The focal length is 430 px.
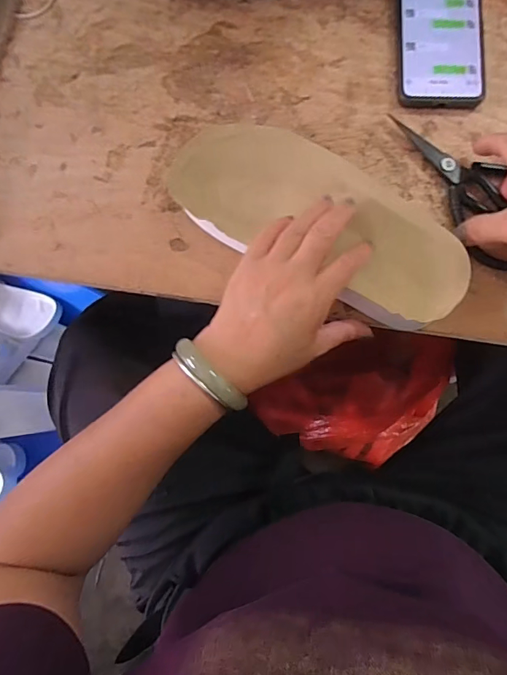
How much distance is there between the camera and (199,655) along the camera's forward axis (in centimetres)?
20.9

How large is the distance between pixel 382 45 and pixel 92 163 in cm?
28.7

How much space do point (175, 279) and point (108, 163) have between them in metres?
0.12

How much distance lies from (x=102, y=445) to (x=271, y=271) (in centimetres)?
17.5

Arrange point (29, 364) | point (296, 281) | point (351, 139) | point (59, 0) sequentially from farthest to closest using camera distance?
point (29, 364)
point (59, 0)
point (351, 139)
point (296, 281)

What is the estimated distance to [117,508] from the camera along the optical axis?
0.31 meters

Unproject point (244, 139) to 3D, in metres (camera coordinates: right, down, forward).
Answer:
(-0.004, -0.164, 0.378)

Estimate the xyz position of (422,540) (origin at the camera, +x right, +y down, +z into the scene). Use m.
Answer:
(0.140, 0.168, 0.330)

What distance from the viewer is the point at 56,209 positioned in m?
0.40

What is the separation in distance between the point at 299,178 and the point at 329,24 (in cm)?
17.0

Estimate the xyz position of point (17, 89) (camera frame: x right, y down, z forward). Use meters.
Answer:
(-0.208, -0.219, 0.424)

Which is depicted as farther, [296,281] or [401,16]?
[401,16]

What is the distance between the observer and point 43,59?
1.409ft

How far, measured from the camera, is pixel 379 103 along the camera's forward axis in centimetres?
40.2

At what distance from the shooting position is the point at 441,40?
0.40 meters

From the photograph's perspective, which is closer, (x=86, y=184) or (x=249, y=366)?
(x=249, y=366)

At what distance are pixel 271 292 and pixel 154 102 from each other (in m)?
0.23

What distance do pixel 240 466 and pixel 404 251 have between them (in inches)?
13.39

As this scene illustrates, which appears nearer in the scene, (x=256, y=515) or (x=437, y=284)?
(x=437, y=284)

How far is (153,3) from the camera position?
0.43 metres

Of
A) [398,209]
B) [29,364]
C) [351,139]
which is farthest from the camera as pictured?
[29,364]

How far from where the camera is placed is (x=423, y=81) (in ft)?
1.29

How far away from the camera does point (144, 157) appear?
40.4 centimetres
